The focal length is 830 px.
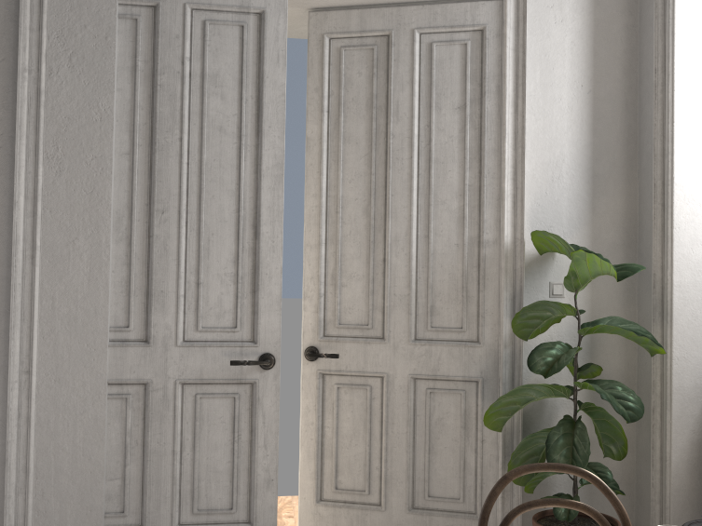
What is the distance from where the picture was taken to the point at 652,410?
3.87 meters

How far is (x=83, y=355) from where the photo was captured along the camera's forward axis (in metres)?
3.85

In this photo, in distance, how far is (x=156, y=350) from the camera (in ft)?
12.8

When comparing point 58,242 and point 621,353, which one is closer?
point 58,242

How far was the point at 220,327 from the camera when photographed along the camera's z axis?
13.0 ft

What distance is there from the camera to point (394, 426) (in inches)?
166

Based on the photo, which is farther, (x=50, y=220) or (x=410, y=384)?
(x=410, y=384)

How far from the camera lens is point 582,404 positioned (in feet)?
12.2

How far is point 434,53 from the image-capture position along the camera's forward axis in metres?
4.21

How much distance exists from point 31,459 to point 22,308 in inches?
26.7

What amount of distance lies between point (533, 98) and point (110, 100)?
2.04 meters

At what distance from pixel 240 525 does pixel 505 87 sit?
2.48 m

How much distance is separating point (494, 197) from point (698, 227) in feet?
3.20

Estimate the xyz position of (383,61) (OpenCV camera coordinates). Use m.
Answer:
(0.17, -1.05, 4.29)

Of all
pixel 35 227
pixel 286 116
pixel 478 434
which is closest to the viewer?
pixel 35 227

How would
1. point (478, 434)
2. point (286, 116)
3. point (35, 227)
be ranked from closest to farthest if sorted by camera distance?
point (35, 227), point (478, 434), point (286, 116)

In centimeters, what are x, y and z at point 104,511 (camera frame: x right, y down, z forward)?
(-113, 115, 390)

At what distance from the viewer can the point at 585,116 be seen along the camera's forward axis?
4.12 meters

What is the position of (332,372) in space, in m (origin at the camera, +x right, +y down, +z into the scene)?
(-0.10, 0.57, 4.33)

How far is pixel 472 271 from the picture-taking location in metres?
4.14

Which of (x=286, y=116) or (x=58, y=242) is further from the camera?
(x=286, y=116)

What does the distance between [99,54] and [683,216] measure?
9.25 feet

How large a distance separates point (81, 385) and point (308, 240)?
4.32ft
